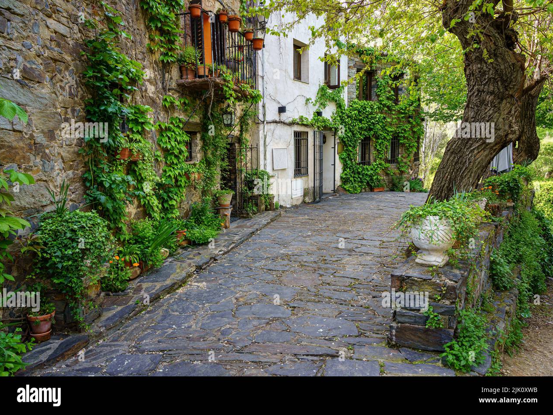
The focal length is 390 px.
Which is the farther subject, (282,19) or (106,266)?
(282,19)

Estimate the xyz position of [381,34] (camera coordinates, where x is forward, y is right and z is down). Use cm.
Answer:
(638, 172, -284)

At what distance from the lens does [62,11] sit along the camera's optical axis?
4070 millimetres

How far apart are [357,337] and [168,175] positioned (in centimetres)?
423

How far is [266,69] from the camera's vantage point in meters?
9.90

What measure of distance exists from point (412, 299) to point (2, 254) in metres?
3.43

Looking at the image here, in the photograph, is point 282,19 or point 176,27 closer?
point 176,27

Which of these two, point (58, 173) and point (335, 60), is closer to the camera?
point (58, 173)

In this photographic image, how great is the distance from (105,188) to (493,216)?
5.75 meters

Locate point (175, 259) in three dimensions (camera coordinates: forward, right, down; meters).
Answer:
(5.86, -1.52, 0.78)

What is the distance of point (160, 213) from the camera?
630 cm

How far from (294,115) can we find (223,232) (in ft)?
16.9

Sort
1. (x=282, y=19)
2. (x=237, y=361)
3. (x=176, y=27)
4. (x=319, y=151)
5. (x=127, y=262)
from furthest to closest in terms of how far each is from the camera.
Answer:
(x=319, y=151) > (x=282, y=19) > (x=176, y=27) > (x=127, y=262) > (x=237, y=361)

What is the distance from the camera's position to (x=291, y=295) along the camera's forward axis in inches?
185

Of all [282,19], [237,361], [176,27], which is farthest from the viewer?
[282,19]

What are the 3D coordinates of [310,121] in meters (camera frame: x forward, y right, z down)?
(12.03, 1.05, -2.67)

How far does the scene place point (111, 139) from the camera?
4691 millimetres

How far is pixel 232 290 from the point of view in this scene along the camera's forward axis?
4911mm

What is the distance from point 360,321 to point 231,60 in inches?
261

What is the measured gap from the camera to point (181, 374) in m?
3.03

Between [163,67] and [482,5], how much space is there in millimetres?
4816

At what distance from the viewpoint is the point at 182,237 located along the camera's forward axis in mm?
6530

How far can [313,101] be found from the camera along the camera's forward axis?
12357 millimetres
